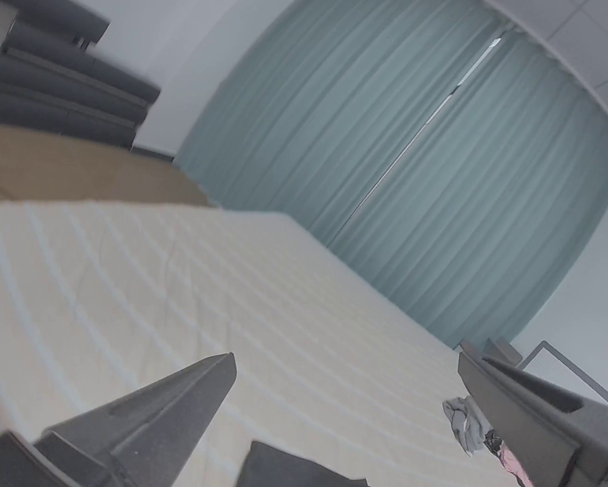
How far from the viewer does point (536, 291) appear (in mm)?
1357

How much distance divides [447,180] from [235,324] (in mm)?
1641

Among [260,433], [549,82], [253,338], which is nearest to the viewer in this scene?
[260,433]

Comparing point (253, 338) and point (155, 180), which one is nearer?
point (253, 338)

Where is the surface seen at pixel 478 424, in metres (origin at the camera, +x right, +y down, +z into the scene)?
(0.492, 0.553, 0.503)

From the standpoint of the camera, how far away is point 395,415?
0.497 metres

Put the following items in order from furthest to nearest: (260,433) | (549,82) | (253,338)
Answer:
(549,82), (253,338), (260,433)

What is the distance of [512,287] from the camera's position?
1.427 m

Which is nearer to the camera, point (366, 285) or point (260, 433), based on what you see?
point (260, 433)

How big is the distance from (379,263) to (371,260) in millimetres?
63

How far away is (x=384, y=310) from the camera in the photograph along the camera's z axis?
117.3cm

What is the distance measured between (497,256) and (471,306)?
1.412 feet

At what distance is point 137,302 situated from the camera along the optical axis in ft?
1.201

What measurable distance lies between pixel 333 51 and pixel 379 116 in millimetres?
685

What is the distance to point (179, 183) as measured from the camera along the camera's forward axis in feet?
6.215

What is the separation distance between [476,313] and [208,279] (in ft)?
6.128

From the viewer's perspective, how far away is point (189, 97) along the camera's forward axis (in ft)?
5.823

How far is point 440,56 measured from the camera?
1379 mm

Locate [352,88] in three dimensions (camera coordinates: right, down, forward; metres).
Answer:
(0.324, -1.160, 1.604)

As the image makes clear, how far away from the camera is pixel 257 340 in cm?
48.2

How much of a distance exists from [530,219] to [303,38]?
7.621ft

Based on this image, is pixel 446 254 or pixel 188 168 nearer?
pixel 446 254

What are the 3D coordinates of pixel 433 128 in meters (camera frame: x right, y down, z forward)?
(0.906, -0.834, 1.478)
